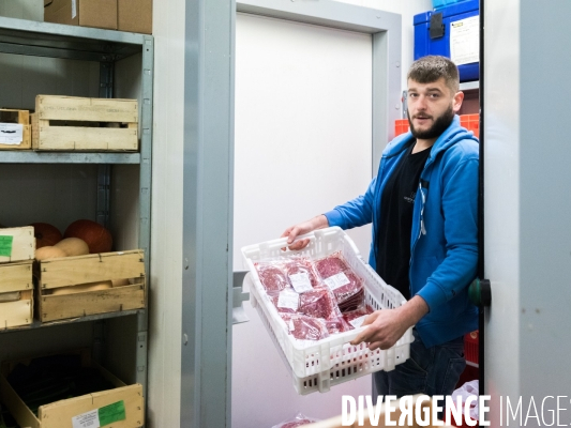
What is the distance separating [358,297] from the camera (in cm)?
216

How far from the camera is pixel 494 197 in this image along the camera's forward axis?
39.9 inches

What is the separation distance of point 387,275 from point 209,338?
2.91ft

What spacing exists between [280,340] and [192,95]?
0.80 m

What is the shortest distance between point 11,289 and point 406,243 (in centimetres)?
141

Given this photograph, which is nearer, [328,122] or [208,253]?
[208,253]

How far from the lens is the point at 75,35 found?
2.04m

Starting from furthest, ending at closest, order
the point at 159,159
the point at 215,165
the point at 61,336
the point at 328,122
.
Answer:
the point at 328,122 → the point at 61,336 → the point at 159,159 → the point at 215,165

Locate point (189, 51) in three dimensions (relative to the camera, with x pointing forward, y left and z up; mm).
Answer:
(1798, 293, 493)

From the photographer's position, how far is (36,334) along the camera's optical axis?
100 inches

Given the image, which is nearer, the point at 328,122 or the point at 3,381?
the point at 3,381

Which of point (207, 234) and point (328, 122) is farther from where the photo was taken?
point (328, 122)

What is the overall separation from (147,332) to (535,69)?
1.75 m

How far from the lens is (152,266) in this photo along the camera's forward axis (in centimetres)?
221

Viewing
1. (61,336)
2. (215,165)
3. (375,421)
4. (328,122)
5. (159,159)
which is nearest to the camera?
(375,421)

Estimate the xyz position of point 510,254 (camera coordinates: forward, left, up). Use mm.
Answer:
(908, -349, -62)

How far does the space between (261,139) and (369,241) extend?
2.93ft

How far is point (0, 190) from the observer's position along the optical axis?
8.09 feet

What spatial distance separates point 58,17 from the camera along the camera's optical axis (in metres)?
2.22

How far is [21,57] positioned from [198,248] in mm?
1347

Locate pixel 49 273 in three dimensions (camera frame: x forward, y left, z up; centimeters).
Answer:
(200, 79, -20)

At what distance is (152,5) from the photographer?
216cm

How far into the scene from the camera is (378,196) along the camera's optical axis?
2.45 meters
